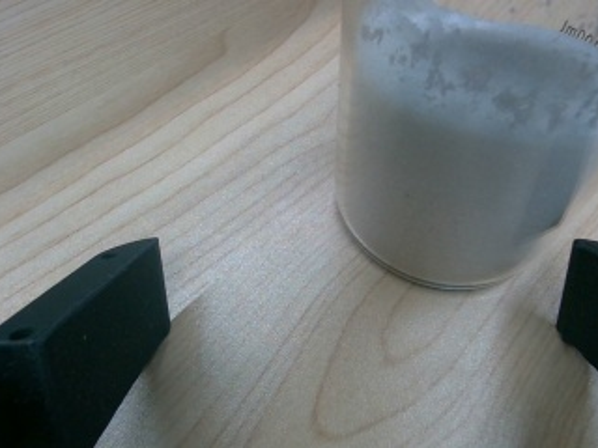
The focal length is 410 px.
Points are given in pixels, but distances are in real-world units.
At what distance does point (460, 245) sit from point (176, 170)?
0.315 ft

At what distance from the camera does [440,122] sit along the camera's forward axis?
0.07 meters

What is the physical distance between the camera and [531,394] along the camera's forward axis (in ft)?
0.32

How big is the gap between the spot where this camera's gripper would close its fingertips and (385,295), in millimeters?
15

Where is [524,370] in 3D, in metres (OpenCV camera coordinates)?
(0.058, 0.038, 0.101)

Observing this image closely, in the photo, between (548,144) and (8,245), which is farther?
(8,245)

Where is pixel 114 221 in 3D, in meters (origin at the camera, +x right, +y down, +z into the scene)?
(-0.058, -0.001, 0.132)

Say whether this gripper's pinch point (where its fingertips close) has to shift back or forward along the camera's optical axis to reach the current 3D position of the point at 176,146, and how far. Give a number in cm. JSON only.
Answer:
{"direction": "forward", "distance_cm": 3.5}

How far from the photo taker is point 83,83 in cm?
17.1

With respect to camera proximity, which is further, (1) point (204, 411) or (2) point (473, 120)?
(1) point (204, 411)

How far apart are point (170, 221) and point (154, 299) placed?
0.05 meters

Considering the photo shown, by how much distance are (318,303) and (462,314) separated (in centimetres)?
4.0

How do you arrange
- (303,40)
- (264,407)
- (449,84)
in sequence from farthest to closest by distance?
(303,40)
(264,407)
(449,84)

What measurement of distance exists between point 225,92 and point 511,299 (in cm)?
12.7

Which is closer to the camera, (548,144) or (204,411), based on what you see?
(548,144)

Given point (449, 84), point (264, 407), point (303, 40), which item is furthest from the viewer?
point (303, 40)

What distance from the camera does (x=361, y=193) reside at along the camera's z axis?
10.3 centimetres

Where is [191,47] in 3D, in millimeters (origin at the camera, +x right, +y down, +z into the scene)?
(-46, -77, 180)

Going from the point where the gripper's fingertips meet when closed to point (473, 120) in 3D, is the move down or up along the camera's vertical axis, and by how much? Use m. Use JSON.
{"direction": "up", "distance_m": 0.025}

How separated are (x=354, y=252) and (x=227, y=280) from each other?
3.8 centimetres

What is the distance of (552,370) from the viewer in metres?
0.10

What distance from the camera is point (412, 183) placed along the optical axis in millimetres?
86

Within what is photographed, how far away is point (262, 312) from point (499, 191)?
0.07m

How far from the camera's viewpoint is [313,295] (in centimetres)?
11.5

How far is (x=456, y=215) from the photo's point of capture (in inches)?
3.43

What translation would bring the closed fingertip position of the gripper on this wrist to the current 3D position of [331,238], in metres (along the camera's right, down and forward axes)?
(-0.007, -0.003, 0.012)

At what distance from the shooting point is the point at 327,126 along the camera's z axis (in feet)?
0.49
